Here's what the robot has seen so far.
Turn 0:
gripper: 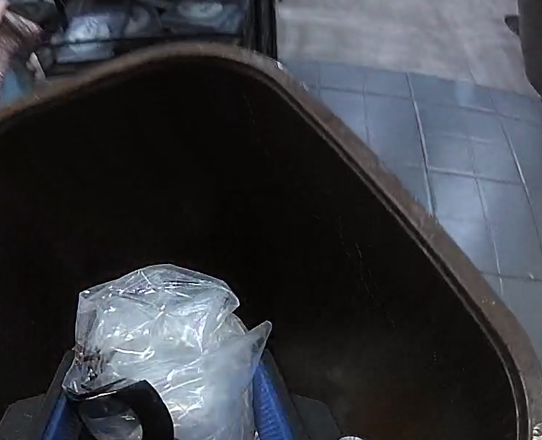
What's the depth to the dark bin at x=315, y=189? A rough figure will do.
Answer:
24 centimeters
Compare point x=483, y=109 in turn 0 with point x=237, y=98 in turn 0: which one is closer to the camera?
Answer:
point x=237, y=98 in turn 0
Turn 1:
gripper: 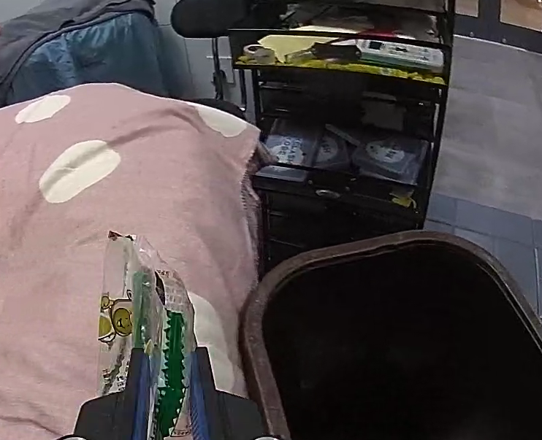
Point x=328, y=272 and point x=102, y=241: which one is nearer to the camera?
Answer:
point x=102, y=241
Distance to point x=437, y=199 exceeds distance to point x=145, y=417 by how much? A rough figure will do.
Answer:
145 centimeters
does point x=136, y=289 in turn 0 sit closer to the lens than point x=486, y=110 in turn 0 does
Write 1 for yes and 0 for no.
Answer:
1
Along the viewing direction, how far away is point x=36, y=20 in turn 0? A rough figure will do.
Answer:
67 centimeters
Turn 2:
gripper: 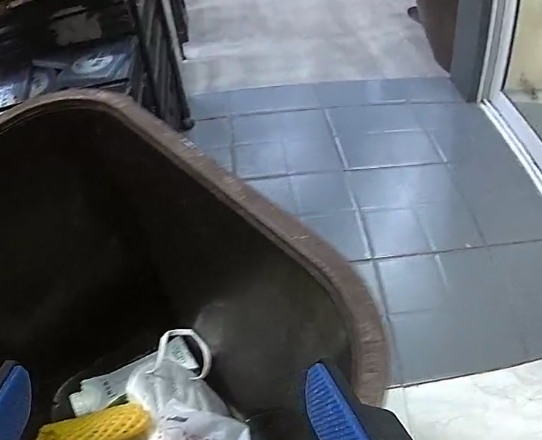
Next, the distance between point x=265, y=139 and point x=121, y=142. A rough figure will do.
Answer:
106 centimeters
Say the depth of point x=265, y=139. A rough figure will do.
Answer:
132 centimeters
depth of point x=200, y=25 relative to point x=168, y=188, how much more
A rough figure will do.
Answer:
198 centimeters
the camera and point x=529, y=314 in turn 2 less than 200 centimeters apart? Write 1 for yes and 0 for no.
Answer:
1
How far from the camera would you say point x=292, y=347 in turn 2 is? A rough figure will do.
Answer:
24 centimeters
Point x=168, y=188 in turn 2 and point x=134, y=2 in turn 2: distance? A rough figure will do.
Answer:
52 centimeters
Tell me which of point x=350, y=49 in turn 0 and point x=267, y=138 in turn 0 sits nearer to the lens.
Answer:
point x=267, y=138 in turn 0
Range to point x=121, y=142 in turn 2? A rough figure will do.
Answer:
28 centimeters
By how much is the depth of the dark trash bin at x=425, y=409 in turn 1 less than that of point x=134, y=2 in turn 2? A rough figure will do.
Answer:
21 centimeters
